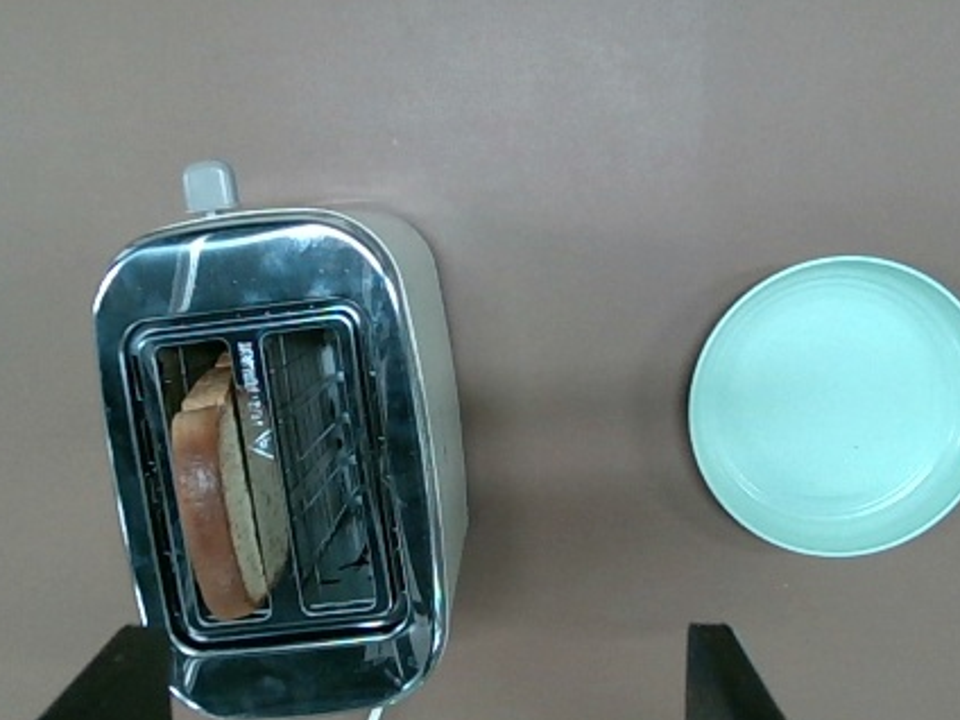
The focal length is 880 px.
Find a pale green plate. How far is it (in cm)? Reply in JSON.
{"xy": [845, 386], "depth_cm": 57.9}
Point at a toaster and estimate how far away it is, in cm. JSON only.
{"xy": [315, 306], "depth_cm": 40.5}
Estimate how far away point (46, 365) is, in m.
0.605
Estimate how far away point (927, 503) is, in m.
0.578
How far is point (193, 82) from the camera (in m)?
0.578
